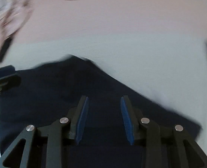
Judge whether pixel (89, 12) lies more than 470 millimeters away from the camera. No
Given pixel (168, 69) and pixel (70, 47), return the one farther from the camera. pixel (70, 47)
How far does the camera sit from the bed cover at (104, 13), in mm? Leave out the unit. 286
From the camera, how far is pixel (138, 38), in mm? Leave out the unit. 253
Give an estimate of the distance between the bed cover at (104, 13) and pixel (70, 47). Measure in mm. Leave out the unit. 141
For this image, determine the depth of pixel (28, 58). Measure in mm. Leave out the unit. 295
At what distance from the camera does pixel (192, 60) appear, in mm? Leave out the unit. 213
